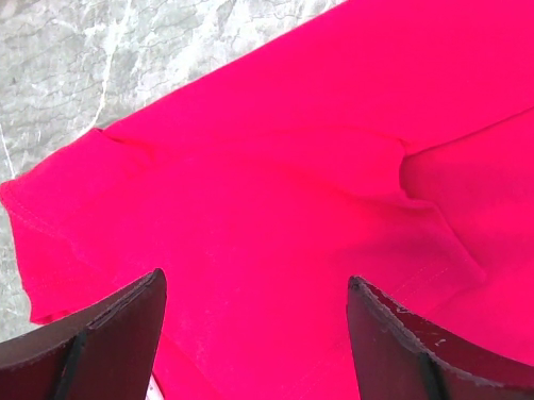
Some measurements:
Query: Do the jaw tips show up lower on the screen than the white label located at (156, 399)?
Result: No
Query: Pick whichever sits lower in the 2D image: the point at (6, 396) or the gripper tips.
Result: The point at (6, 396)
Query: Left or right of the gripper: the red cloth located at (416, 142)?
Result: Right
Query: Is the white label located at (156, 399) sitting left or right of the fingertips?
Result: Left
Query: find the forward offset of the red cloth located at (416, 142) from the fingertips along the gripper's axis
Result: 9.8 cm
